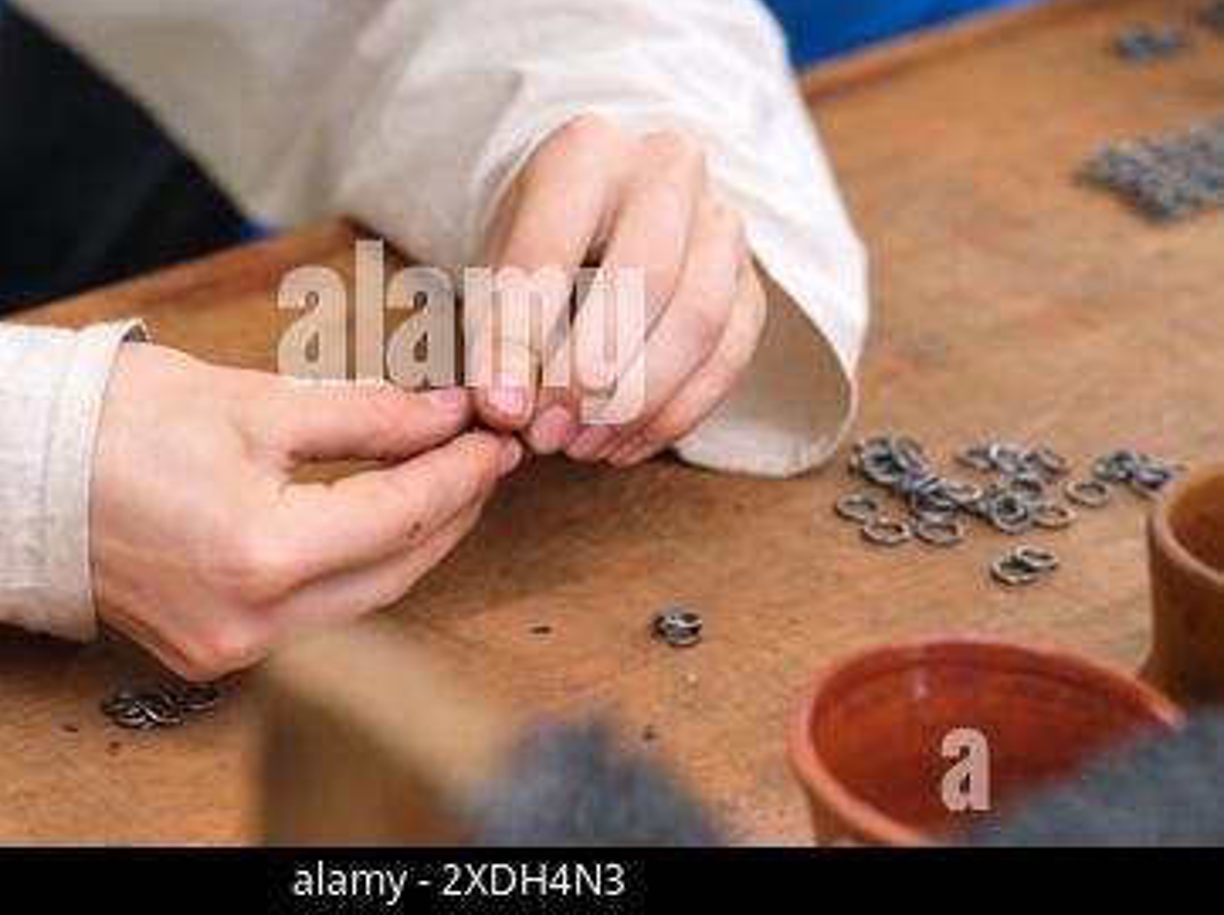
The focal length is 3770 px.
Q1. What size is the terracotta bowl at pixel (944, 696) along its longest edge?
A: 0.094m B: 0.187m
A1. A

Q2. Before I go further, how long is the pile of metal rings at pixel (991, 496)?
A: 0.112m B: 0.065m
A2. A

Q3. The terracotta bowl at pixel (944, 696) or the pile of metal rings at pixel (991, 496): which one is farther away from the camera?
A: the terracotta bowl B: the pile of metal rings
A3. B

